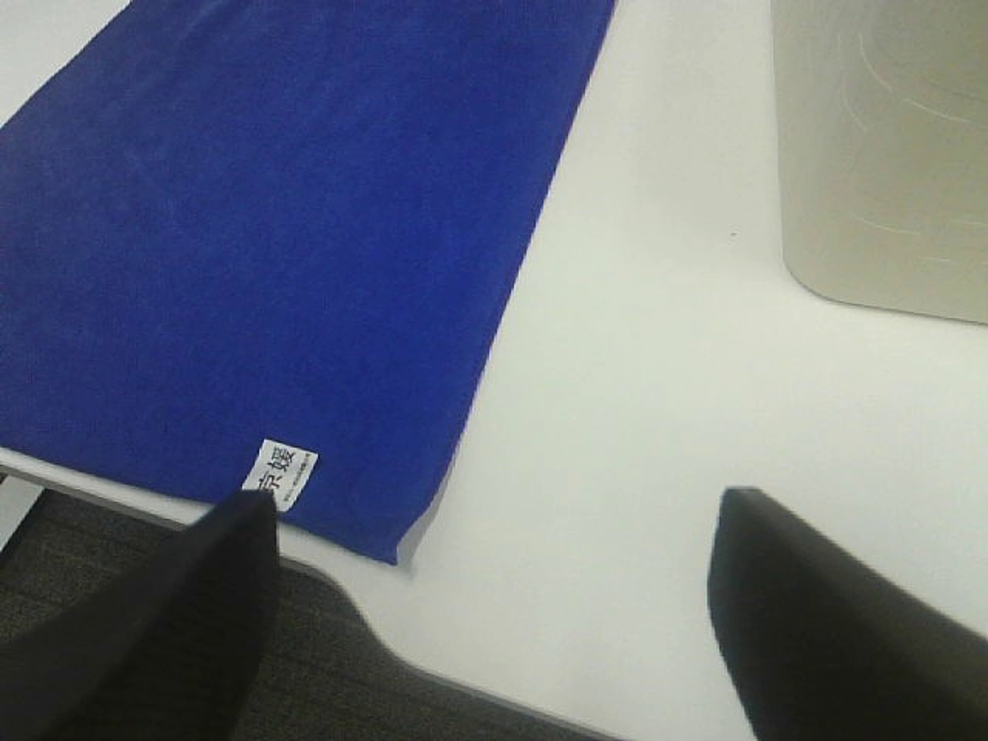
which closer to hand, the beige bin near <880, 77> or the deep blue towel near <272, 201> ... The beige bin.
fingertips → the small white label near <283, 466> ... 0.250 m.
